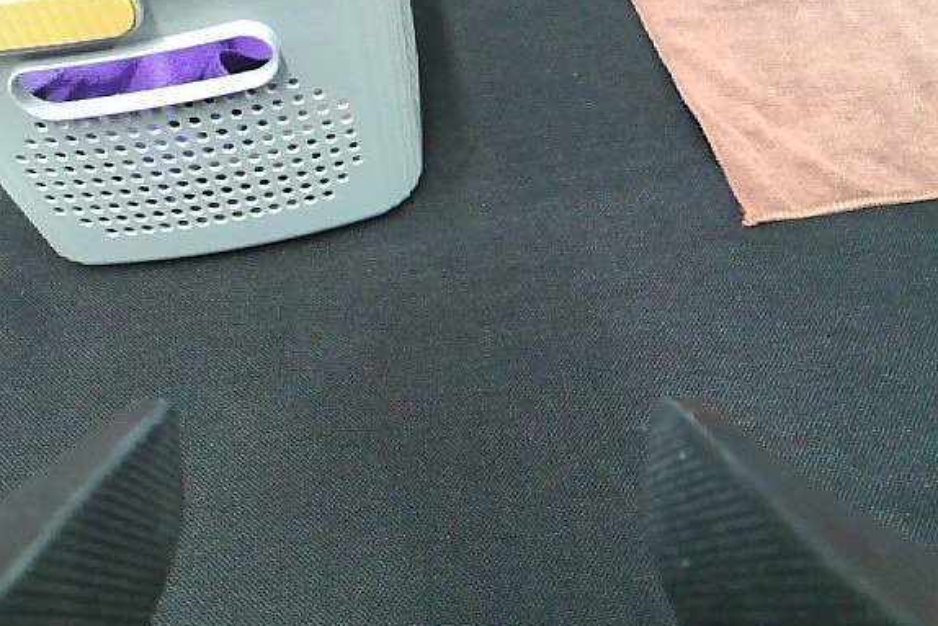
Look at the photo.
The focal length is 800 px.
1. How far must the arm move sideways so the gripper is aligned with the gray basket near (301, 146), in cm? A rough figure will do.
Left by 5 cm.
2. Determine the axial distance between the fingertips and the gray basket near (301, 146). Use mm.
304 mm.
